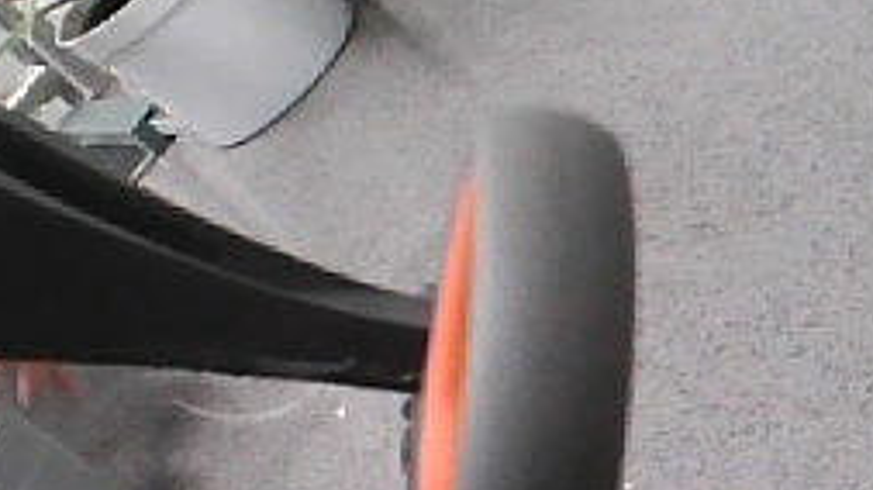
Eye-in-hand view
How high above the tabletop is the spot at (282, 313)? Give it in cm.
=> 27.3
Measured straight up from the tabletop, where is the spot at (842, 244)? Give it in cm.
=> 0.0
